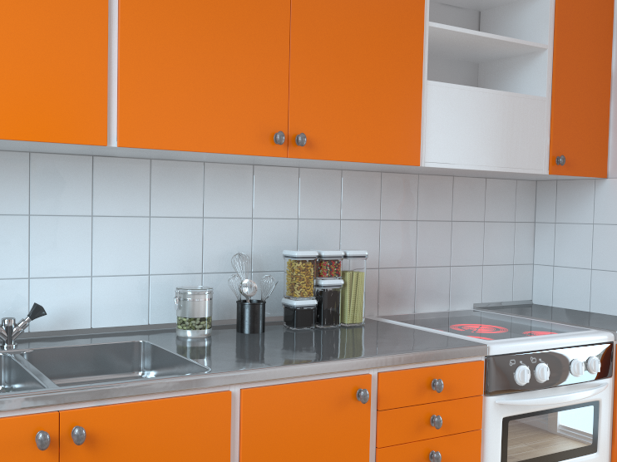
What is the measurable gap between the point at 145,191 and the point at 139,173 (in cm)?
6

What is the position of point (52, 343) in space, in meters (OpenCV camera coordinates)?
(-0.73, 0.32, 2.06)

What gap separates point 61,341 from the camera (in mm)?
2091

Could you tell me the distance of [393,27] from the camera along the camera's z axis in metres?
2.40

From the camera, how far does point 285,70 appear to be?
2.18 metres

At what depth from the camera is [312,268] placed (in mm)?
2436

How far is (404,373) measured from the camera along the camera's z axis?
2062 millimetres

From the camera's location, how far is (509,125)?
2718mm

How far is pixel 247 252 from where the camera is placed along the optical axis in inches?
100.0

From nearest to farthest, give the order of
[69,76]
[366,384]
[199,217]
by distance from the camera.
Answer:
[69,76] → [366,384] → [199,217]

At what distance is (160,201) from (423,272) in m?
1.16

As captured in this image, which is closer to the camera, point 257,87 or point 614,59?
point 257,87

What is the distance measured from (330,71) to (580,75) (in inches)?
46.3

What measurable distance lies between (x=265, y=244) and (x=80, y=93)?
93 cm

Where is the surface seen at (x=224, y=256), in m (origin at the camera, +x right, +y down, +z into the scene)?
(-0.29, 0.09, 2.49)

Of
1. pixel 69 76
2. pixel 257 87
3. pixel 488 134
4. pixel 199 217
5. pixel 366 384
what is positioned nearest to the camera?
pixel 69 76

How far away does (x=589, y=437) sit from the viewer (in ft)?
8.29

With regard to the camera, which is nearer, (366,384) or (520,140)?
(366,384)

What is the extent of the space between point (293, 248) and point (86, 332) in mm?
788

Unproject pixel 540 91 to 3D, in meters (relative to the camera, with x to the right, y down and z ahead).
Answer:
(0.88, -0.53, 2.84)

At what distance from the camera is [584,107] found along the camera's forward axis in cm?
292

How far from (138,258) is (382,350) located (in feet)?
2.70

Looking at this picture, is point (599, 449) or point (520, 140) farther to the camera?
point (520, 140)
